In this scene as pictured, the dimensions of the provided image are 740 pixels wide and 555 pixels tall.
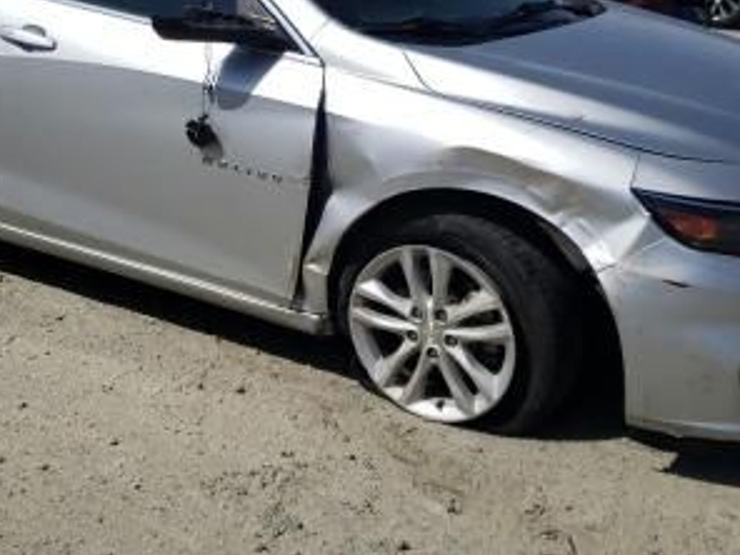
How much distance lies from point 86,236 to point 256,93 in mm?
840

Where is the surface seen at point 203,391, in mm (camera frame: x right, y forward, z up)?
(-507, 4170, -345)

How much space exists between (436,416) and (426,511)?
18.8 inches

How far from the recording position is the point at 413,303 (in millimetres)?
3926

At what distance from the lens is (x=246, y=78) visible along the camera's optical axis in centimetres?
400

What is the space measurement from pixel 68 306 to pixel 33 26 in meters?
1.01

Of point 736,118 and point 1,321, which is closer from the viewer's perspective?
point 736,118

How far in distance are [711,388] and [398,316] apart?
89 centimetres

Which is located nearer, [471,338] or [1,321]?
[471,338]

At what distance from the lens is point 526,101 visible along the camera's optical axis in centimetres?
375

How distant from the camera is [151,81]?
13.6 ft

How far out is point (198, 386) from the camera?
420cm

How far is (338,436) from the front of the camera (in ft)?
13.0

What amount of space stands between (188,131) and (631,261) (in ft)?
4.52

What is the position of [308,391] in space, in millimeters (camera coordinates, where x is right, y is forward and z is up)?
(-190, 4229, -347)

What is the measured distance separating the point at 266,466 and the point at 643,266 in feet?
3.76

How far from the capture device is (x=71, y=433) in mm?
3864

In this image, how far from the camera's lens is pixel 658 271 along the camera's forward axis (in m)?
3.56

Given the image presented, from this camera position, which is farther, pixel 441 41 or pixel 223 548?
pixel 441 41

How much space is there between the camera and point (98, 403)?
160 inches

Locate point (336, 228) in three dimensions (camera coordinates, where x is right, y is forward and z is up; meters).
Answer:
(-0.10, 3.96, 0.14)
